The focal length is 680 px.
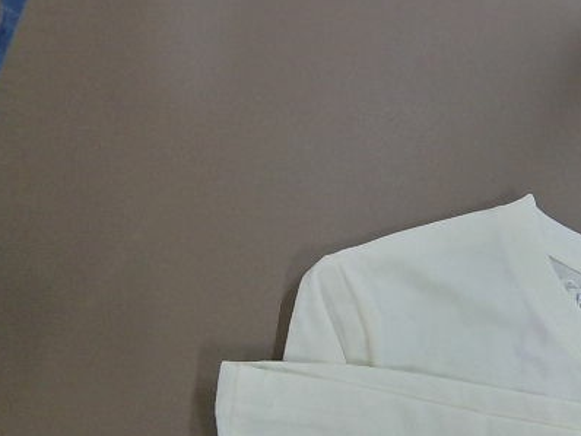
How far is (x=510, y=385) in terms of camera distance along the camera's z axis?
324 millimetres

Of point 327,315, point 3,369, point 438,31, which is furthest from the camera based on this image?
point 438,31

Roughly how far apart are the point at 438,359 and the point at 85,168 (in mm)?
180

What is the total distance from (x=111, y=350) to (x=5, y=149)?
93 mm

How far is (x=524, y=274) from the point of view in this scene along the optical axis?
35.2 centimetres

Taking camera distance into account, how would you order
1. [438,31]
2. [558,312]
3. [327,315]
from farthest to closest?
[438,31]
[558,312]
[327,315]

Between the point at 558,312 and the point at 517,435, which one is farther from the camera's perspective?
the point at 558,312

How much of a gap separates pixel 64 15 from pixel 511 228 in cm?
24.7

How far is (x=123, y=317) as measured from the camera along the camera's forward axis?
0.274m

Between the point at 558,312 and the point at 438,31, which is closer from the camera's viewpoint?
the point at 558,312

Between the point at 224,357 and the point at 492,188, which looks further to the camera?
the point at 492,188

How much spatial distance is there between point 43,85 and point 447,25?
9.16 inches

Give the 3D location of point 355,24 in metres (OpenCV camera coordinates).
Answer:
(0.036, -0.108, 0.377)

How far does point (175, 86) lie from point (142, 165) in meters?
0.045

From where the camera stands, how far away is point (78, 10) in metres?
0.319

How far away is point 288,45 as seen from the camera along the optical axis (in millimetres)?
355

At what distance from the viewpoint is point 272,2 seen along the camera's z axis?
362 millimetres

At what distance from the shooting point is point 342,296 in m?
0.310

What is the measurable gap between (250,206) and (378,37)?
0.136 m

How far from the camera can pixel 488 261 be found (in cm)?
34.7

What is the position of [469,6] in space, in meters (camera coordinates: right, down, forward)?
(0.111, -0.132, 0.417)

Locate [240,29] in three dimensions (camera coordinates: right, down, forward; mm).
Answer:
(-25, -96, 348)

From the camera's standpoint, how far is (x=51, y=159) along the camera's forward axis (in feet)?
0.946
